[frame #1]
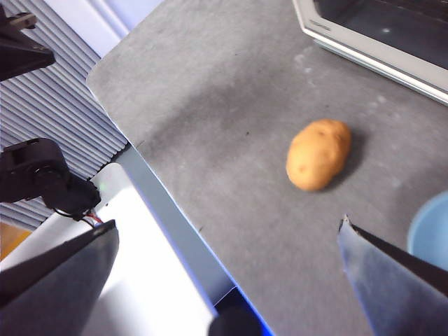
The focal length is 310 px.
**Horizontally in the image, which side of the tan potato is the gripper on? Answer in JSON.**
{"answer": "left"}

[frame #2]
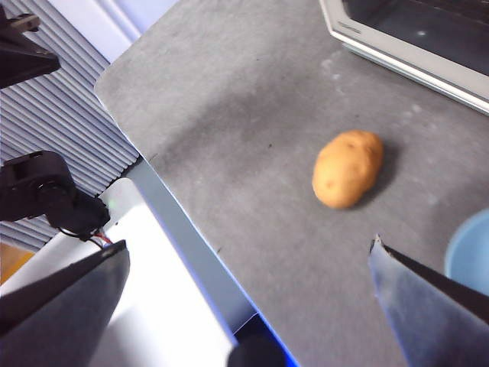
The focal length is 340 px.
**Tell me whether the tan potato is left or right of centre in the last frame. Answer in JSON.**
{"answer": "right"}

